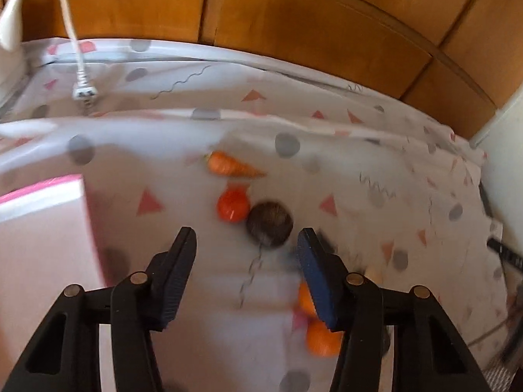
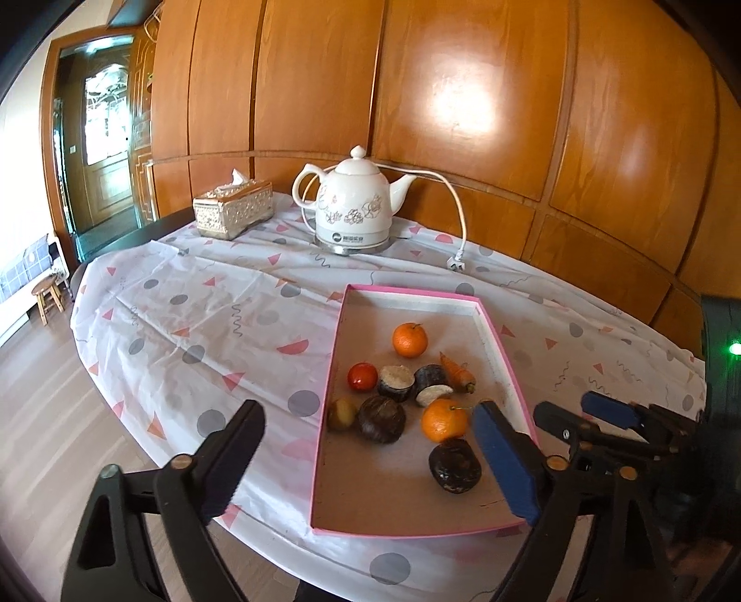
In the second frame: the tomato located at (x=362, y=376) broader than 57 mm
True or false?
false
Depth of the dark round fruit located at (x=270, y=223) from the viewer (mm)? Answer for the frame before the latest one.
The dark round fruit located at (x=270, y=223) sits about 199 mm away.
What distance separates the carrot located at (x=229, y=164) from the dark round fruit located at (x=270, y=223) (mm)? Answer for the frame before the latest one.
I get 68 mm.
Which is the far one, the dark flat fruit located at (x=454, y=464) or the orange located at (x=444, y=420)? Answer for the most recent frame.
I think the orange.
